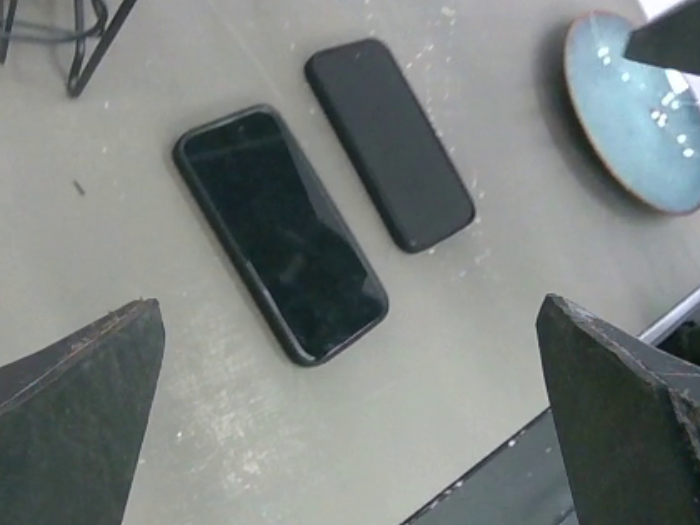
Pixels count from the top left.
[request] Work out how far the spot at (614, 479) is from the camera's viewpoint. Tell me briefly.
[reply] The spot at (614, 479) sits about 10.9 cm away.
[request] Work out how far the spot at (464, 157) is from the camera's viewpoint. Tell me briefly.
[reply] The spot at (464, 157) sits about 49.1 cm away.
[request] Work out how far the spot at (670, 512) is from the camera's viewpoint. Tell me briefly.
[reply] The spot at (670, 512) sits about 8.9 cm away.
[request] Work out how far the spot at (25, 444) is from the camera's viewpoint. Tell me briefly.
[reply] The spot at (25, 444) sits about 8.9 cm away.
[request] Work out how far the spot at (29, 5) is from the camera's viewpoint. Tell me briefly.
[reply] The spot at (29, 5) sits about 34.1 cm away.
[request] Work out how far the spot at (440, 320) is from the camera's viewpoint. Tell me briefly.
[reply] The spot at (440, 320) sits about 43.3 cm away.
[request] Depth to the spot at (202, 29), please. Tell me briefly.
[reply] 39.7 cm or so.
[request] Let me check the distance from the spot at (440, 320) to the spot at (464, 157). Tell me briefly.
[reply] Estimated: 13.4 cm.
